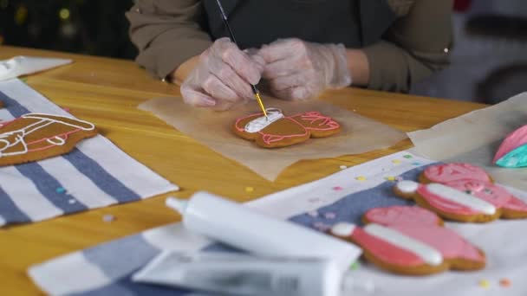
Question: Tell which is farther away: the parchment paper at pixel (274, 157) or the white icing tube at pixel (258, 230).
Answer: the parchment paper

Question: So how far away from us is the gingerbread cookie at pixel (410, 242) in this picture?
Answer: around 76.7 centimetres

